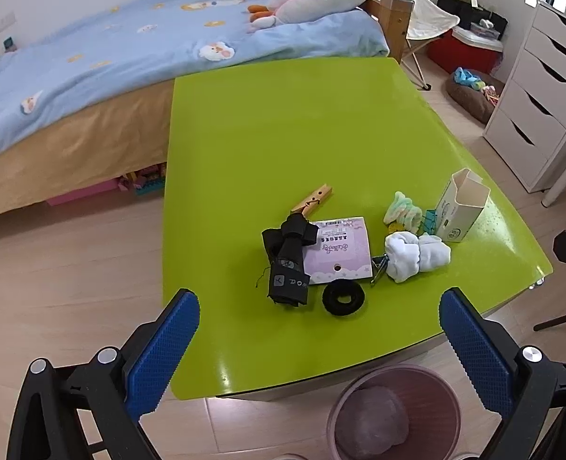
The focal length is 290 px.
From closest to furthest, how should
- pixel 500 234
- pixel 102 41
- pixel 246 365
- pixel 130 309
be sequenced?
pixel 246 365 < pixel 500 234 < pixel 130 309 < pixel 102 41

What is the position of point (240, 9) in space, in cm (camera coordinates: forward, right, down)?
(82.5, -18.3, -78.5)

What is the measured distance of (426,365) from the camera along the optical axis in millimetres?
555

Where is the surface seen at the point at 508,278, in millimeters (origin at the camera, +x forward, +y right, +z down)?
(261, 258, 62)

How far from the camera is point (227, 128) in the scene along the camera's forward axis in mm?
420

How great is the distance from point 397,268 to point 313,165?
0.179m

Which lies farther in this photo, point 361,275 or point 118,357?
point 361,275

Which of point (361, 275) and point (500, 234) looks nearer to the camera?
point (361, 275)

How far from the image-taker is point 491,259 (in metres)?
0.278

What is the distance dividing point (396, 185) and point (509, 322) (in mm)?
603

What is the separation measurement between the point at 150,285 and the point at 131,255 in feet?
0.405

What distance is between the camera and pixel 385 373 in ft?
1.351

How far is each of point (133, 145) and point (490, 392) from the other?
0.788 metres

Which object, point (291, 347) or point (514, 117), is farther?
point (514, 117)

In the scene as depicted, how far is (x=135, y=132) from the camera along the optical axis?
2.057ft

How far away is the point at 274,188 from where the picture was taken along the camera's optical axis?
0.348 meters

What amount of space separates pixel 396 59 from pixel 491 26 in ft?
3.923

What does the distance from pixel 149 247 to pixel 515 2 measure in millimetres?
2152

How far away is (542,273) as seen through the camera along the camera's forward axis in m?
0.258

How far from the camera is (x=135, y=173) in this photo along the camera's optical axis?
2.799ft

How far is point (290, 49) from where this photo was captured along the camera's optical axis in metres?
0.552

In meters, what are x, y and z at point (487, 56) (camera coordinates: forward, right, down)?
(1.161, 1.169, -1.019)

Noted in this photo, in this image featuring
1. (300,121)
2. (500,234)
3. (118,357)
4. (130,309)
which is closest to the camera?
(118,357)
